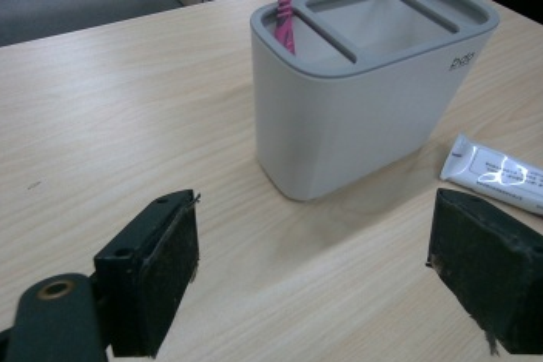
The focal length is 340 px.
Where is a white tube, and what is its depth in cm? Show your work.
Pixel: (477, 167)
Edges: (527, 210), (542, 172)
Apparent span = sqrt((542 - 527)^2 + (210 - 172)^2) = 41 px
Real span: about 3.2 cm
Distance = focal length * real span / apparent span = 340 * 3.2 / 41 = 26.5 cm
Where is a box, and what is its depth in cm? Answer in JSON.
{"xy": [352, 96], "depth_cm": 16.9}
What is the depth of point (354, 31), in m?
0.241
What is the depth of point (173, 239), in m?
0.081
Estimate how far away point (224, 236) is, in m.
0.224
